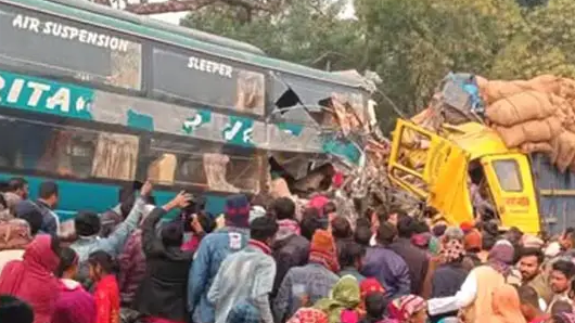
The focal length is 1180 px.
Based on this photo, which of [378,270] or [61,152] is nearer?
[378,270]

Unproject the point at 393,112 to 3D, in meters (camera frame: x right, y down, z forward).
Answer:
(2.42, -1.13, 26.91)

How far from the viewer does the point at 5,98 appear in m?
11.8

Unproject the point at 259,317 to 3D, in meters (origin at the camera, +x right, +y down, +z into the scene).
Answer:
(-0.17, 0.93, 7.03)

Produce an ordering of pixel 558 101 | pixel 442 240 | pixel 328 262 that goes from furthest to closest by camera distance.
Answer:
pixel 558 101 → pixel 442 240 → pixel 328 262

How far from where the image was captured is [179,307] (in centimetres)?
791

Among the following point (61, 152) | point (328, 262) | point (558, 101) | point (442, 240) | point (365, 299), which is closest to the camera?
point (365, 299)

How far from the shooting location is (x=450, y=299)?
708 cm

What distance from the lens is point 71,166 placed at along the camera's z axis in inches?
498

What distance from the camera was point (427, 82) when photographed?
81.4ft

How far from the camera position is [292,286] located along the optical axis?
25.1ft

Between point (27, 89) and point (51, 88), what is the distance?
34cm

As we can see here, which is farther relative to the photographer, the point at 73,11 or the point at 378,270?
the point at 73,11

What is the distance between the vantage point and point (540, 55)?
90.9ft

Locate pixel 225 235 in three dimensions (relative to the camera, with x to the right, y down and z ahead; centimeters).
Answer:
(-41, 49, 779)

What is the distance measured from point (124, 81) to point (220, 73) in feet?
5.70

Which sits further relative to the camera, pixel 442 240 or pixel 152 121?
pixel 152 121

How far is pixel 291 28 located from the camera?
91.4 ft

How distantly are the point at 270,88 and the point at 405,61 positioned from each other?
10.2 m

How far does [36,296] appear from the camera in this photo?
224 inches

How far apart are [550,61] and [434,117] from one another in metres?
10.4

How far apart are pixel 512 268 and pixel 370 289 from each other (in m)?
1.69

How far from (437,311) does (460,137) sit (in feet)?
34.0
